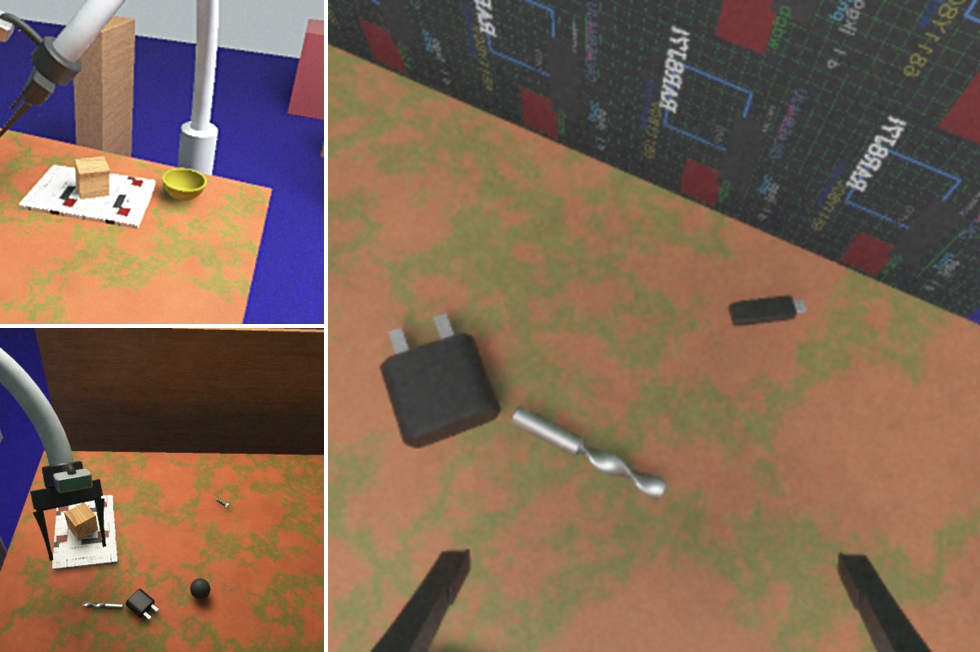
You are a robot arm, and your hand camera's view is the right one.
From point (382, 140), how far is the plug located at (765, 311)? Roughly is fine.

Point (382, 140) and the plug located at (765, 311) are 0.25 m apart.

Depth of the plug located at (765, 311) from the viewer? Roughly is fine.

In this image, the depth of the plug located at (765, 311) is roughly 0.32 m.

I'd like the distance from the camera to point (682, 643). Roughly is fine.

The distance between the camera and point (682, 643) comes out to 0.25 m.

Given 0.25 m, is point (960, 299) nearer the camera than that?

No

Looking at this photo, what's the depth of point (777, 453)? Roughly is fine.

The depth of point (777, 453) is 0.29 m.

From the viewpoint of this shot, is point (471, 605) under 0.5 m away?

Yes

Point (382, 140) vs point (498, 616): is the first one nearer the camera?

No

